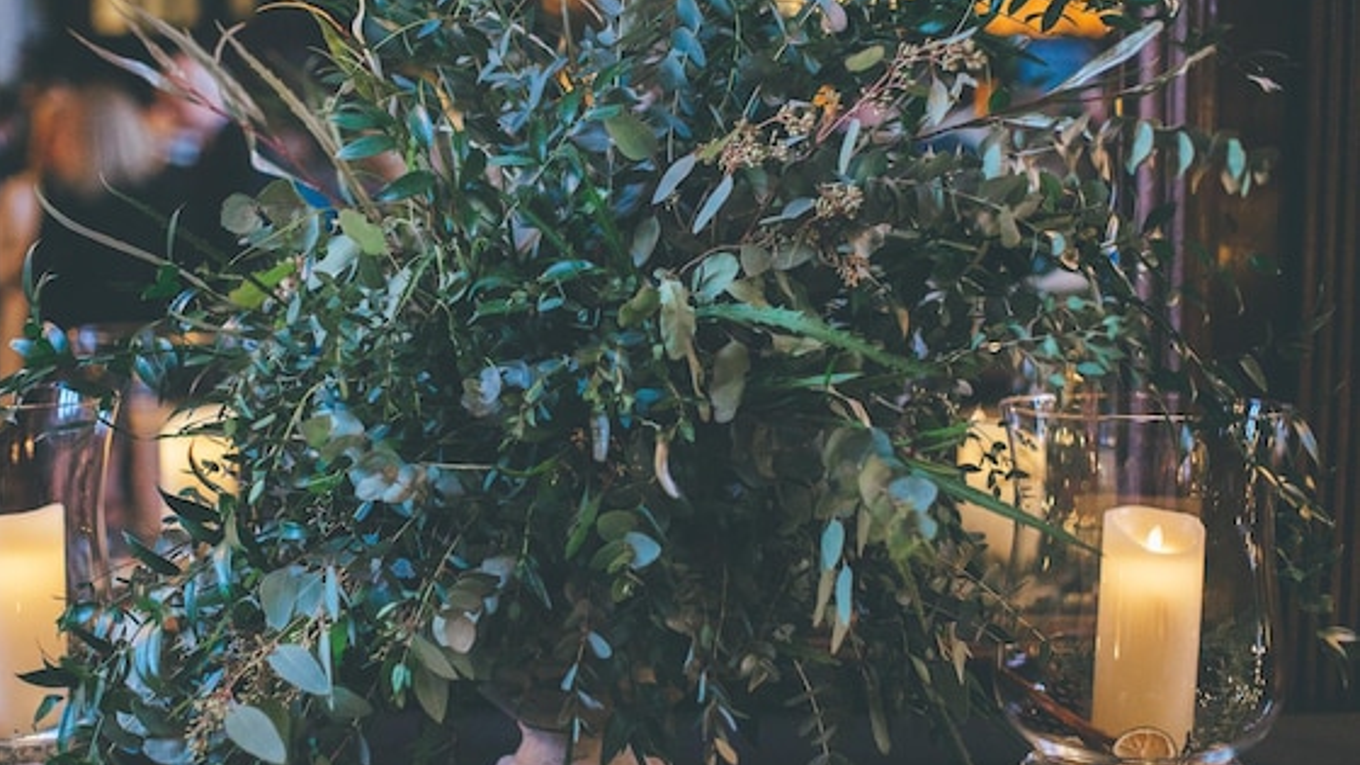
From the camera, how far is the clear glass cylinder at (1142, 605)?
5.7 feet or so.
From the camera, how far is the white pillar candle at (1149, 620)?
5.7 feet or so.
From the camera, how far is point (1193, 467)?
5.7 feet or so.
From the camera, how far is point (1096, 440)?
5.7 feet or so.
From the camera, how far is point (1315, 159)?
6.5 feet or so.
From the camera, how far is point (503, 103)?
5.4 feet or so.
